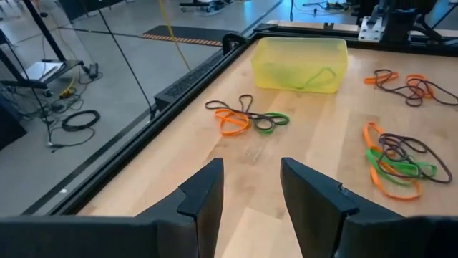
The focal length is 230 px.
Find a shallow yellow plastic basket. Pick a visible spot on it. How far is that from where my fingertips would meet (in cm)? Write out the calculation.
Where the fingertips would meet: at (252, 171), depth ≈ 11.0 cm
Shallow yellow plastic basket: at (298, 64), depth ≈ 44.8 cm
Ahead = object depth - fingertip depth = 44.8 - 11.0 = 33.8 cm
Right of the fingertips ≈ 12.0 cm
Down from the fingertips ≈ -14.9 cm
Total distance = √(ahead² + right² + down²) = √(33.8² + 12.0² + (-14.9)²) = 38.8 cm
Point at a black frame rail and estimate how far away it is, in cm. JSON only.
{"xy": [76, 199], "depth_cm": 31.6}
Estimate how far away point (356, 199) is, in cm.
6.6
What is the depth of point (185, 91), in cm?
49.3
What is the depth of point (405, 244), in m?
0.039
